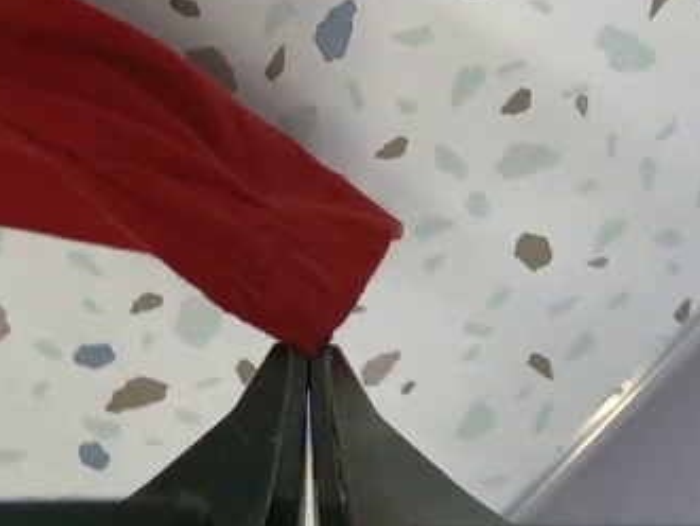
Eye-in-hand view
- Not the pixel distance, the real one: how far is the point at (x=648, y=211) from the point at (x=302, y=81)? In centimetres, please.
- 15.4 centimetres
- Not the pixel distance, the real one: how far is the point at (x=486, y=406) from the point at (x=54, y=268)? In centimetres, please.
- 19.7 centimetres
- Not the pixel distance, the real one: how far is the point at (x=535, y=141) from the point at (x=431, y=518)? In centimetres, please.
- 25.9 centimetres
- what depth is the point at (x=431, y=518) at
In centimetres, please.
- 7.7 centimetres
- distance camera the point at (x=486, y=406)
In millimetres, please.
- 379 millimetres
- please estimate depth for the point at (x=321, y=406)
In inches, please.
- 4.3 inches
